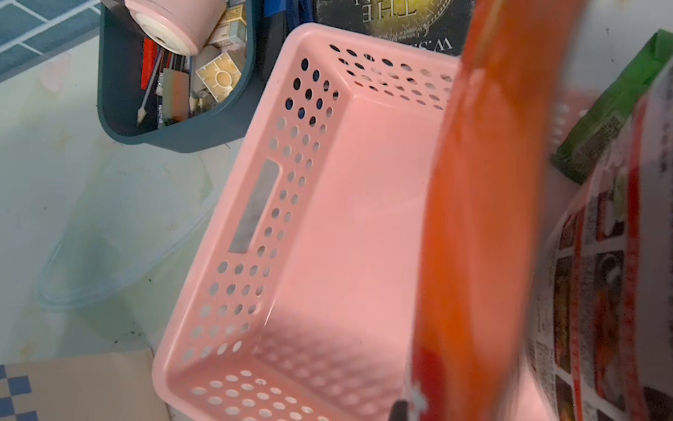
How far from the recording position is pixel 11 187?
0.535m

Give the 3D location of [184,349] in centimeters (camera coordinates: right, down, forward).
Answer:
(-10.0, 8.8, 28.2)

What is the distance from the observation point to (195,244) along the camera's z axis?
39.3cm

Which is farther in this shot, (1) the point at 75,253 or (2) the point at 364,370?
(1) the point at 75,253

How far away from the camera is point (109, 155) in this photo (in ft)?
1.540

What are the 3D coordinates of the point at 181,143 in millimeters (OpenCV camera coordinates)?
(-138, -58, 379)

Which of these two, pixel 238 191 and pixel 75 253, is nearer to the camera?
pixel 238 191

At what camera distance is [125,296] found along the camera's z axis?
16.52 inches

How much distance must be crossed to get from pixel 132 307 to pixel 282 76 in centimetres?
27.4

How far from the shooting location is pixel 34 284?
1.582 ft

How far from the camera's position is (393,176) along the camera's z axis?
12.23 inches

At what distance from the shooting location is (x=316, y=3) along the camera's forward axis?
0.369 metres

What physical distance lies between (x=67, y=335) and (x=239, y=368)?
232 millimetres

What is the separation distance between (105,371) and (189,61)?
0.260 metres

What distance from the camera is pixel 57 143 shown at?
1.685 ft

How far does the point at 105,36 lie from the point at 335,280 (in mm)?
307

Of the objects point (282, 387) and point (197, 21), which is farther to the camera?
point (197, 21)

